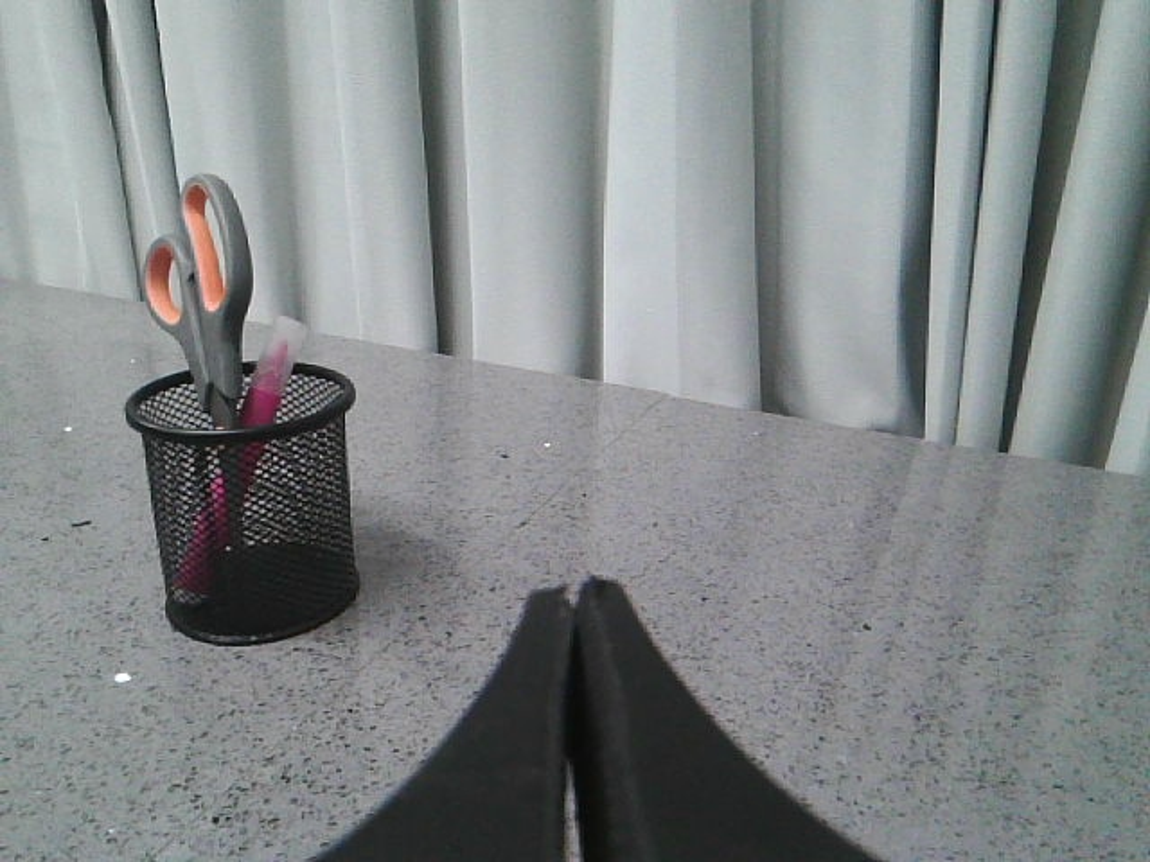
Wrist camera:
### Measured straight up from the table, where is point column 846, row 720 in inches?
Around 0.0 inches.

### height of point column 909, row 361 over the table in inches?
Around 1.6 inches.

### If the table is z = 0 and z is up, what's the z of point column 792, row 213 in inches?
Around 5.4 inches.

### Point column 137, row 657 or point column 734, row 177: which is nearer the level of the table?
Point column 137, row 657.

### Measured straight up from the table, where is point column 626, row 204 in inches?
Around 5.4 inches.

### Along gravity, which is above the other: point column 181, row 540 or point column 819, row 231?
Point column 819, row 231.

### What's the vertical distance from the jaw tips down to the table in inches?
Around 5.9 inches.

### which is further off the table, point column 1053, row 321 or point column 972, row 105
Point column 972, row 105.

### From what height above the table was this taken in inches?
Around 8.7 inches.

